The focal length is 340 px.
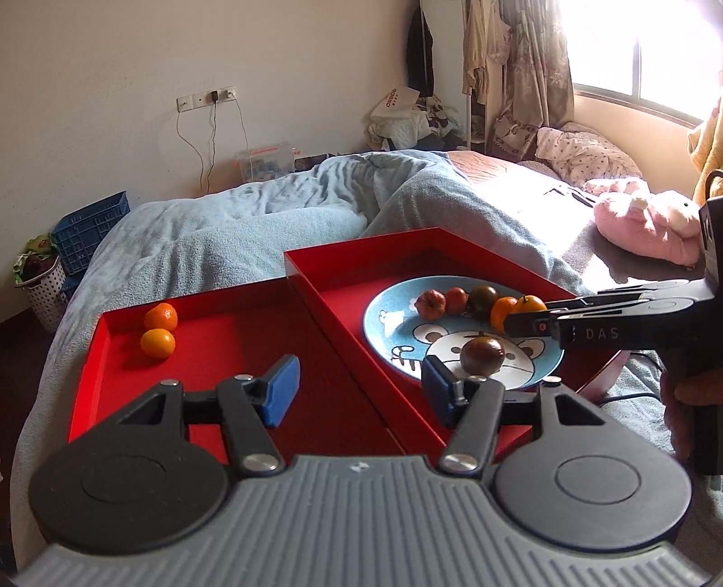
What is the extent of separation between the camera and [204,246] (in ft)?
1.414

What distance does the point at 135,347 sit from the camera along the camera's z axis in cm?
31.1

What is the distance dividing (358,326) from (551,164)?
2007 millimetres

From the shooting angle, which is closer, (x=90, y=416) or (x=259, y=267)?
(x=90, y=416)

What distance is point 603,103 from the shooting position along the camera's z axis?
1.467 m

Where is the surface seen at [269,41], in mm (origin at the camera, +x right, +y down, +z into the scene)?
(-552, -1470, 1604)

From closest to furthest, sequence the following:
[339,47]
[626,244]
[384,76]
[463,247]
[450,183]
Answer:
[463,247] → [450,183] → [626,244] → [339,47] → [384,76]

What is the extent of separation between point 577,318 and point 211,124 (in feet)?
6.670

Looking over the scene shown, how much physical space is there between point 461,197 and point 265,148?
158.4 cm

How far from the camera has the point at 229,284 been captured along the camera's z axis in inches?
16.54

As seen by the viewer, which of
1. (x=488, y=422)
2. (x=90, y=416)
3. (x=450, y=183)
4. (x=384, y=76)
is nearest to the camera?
(x=488, y=422)

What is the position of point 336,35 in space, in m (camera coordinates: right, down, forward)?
(-0.157, -1.645, 1.791)

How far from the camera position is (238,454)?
6.2 centimetres

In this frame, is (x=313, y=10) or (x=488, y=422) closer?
(x=488, y=422)

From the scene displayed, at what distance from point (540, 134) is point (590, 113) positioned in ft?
1.365

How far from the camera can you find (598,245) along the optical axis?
0.742 meters

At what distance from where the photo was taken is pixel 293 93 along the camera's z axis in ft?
6.069

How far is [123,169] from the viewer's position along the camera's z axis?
1490 mm

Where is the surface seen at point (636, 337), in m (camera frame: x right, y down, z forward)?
(0.143, 0.028, 0.129)

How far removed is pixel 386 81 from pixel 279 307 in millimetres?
2339

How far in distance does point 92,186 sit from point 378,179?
168.5 centimetres

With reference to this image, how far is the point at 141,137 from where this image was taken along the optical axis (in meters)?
1.476

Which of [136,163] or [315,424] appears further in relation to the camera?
[136,163]
